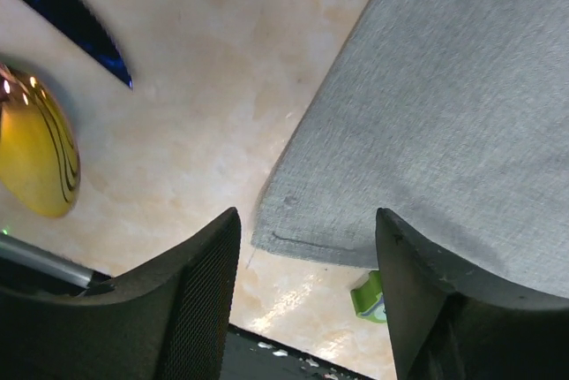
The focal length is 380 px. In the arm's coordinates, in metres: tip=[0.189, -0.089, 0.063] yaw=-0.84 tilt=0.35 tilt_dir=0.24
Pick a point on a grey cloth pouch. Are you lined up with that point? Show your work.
Grey cloth pouch: at (487, 124)
Spot straight below the gripper: (290, 151)
Error right in the image ≈ 0.104 m
Error up in the image ≈ 0.009 m
Image right, in the arm's axes = (cos(yaw), sin(yaw)) = (cos(-0.84), sin(-0.84)) = (0.667, -0.745)
Image up, in the arm's axes = (-sin(yaw), cos(yaw)) = (0.745, 0.667)
Move = error right * image right + error up * image up = 0.104 * (0.667, -0.745) + 0.009 * (0.745, 0.667) = (0.076, -0.071) m
Target = tip + move = (0.189, -0.089) + (0.076, -0.071) = (0.265, -0.160) m
Length of the move = sqrt(0.076^2 + (-0.071)^2) = 0.104 m
Lined up (within 0.02 m)? 0.104 >= 0.02, so no
